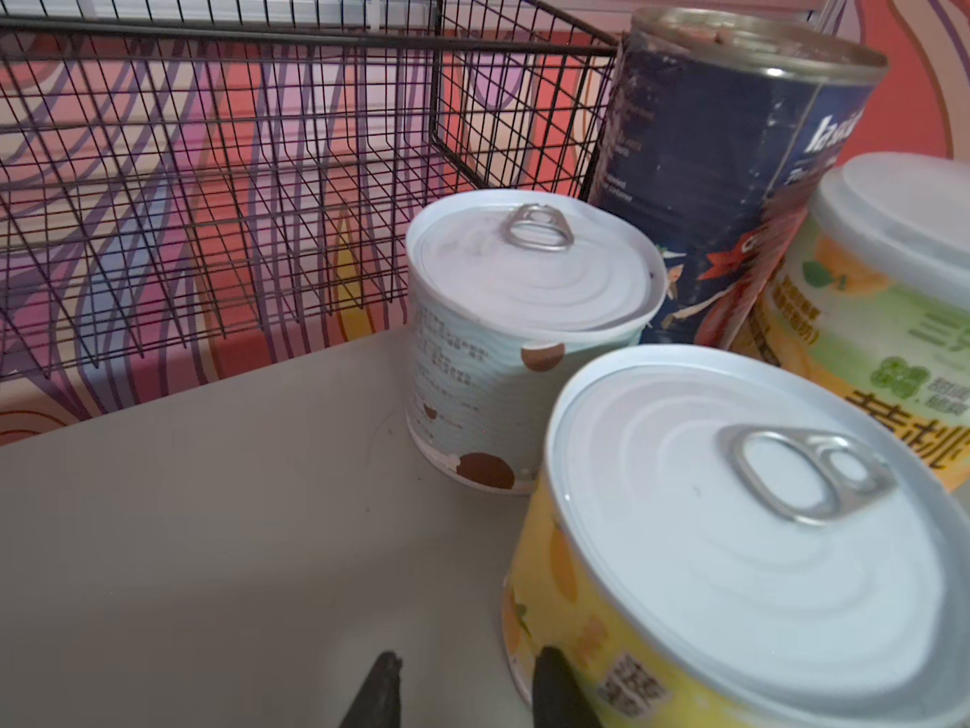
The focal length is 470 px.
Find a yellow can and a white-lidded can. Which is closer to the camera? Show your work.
Yellow can: at (721, 497), depth ≈ 8.3 cm
White-lidded can: at (539, 281), depth ≈ 12.9 cm
Compare the depths: 8.3 < 12.9
Closer: yellow can
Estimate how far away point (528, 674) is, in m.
0.10
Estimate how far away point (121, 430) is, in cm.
15.7
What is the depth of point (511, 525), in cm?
14.8
